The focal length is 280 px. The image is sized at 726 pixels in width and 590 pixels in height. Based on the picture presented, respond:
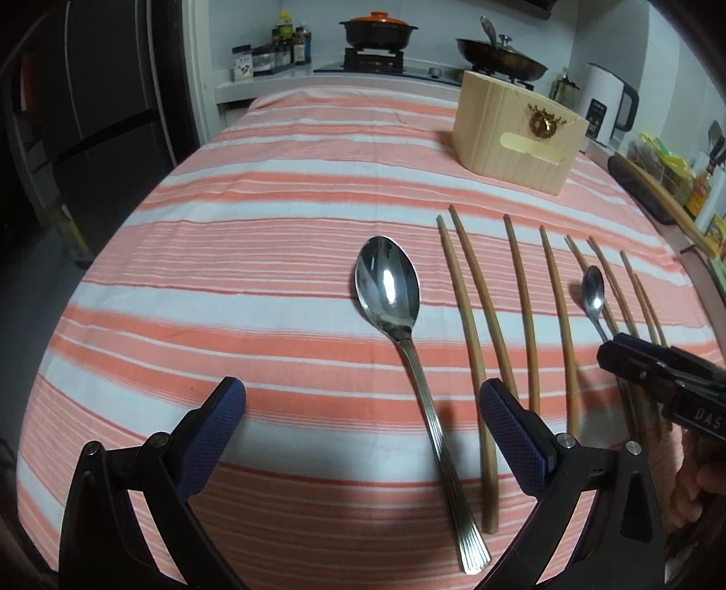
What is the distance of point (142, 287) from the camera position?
0.17 meters

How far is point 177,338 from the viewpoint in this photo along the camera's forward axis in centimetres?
14.9

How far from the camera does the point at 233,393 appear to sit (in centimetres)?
9.9

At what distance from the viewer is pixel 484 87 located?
0.734 feet

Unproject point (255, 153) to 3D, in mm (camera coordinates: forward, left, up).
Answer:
(307, 135, 189)

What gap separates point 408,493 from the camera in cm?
10.6

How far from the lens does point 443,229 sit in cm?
21.9

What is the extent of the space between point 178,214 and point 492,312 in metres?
0.29

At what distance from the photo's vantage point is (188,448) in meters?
0.06

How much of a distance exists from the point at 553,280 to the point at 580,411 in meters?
0.11

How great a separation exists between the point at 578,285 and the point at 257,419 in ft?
0.88

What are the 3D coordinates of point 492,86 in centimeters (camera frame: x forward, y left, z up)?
(21.5, -14.4, 23.4)

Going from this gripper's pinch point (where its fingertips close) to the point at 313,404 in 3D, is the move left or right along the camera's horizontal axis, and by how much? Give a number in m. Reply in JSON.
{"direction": "left", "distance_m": 0.023}

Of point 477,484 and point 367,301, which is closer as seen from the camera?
point 477,484

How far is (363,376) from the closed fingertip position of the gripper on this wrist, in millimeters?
14

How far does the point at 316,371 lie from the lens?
14.4cm

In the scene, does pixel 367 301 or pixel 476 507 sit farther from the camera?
pixel 367 301

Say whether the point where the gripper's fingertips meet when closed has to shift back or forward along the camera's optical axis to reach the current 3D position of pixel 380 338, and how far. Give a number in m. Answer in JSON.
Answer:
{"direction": "forward", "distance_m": 0.028}

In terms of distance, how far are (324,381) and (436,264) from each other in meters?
0.12

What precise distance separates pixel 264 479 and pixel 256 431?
0.03 meters

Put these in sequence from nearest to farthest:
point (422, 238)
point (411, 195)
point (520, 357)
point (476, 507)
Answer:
point (476, 507), point (520, 357), point (422, 238), point (411, 195)

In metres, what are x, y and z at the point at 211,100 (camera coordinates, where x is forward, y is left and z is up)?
(0.507, 0.384, 0.513)

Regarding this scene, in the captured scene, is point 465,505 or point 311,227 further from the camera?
point 311,227

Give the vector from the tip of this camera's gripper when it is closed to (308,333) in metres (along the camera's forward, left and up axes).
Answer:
(0.027, 0.029, 0.016)

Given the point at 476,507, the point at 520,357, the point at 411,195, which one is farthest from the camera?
the point at 411,195

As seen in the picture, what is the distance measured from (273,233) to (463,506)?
0.22 meters

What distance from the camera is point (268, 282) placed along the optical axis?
7.05 inches
